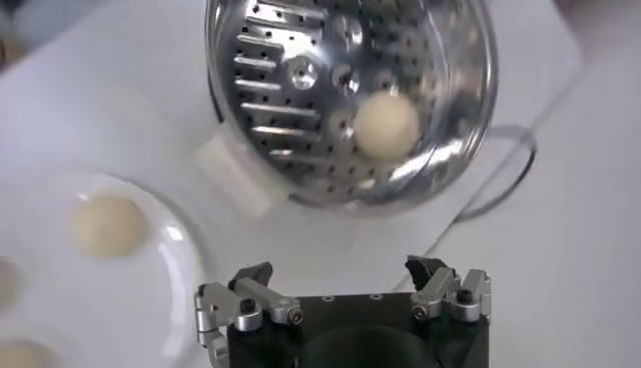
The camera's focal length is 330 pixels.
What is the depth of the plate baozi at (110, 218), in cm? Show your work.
Physical size ~ 8.2 cm
Opposite edges: (110, 194), (110, 256)
Size in pixels = 256 - 194 = 62 px
Distance from the camera = focal length * physical size / size in pixels = 330 * 8.2 / 62 = 43.6 cm
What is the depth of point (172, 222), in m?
0.45
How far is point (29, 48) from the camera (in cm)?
39.9
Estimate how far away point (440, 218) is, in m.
0.60
